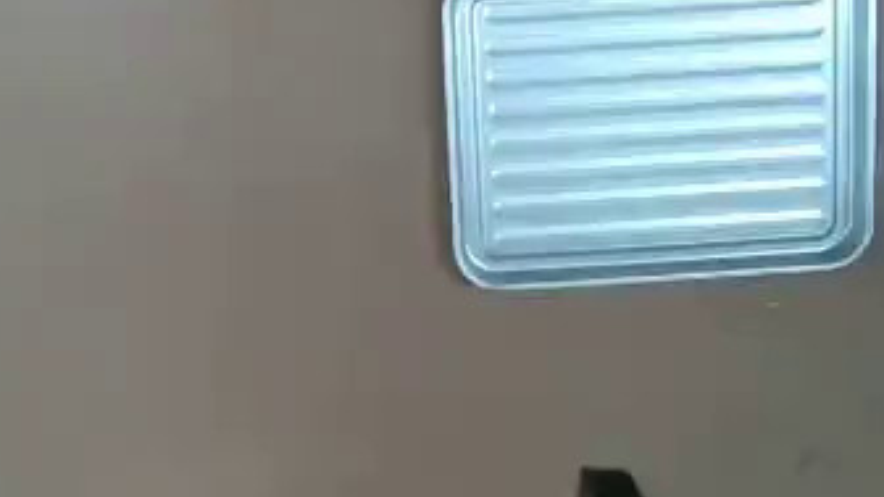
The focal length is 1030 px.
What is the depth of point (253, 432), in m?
0.658
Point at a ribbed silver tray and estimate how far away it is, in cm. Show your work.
Location: (661, 114)
Edge pixels: (447, 127), (873, 106)
Size in the image = √((873 − 447)² + (127 − 106)²) = 427 px
True size ≈ 25.8 cm
Depth = focal length × true size / size in the image = 1030 × 25.8 / 427 = 62.2 cm
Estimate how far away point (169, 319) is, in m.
0.647
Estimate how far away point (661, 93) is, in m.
0.621
